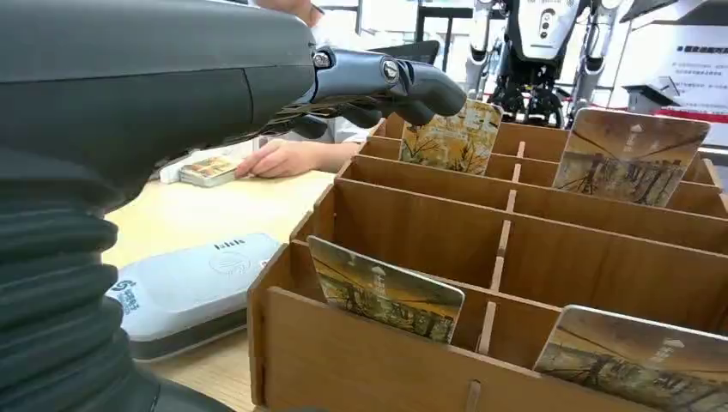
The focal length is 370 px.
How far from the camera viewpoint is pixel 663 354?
97 millimetres

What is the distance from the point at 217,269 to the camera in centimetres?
24.8

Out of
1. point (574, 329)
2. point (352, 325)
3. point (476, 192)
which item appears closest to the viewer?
point (574, 329)

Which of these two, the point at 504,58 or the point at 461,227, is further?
the point at 504,58

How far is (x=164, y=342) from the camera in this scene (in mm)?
198

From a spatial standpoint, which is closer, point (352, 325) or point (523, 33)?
point (352, 325)

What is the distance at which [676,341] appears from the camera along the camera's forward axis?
0.092 m

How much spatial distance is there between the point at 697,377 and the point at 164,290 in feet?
0.794

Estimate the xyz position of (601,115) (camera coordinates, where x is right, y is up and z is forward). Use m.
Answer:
(0.110, 0.043, 0.170)

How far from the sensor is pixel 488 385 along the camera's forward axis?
13.1 cm

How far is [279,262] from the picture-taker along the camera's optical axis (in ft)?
0.571

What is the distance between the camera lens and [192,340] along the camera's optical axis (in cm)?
20.8

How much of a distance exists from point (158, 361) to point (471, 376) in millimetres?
169

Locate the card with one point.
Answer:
(386,289)

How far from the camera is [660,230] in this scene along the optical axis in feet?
0.581

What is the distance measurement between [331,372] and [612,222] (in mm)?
153

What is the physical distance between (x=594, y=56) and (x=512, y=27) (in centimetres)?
45.0

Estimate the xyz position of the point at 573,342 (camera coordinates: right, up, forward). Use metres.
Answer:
(0.061, -0.039, 0.108)
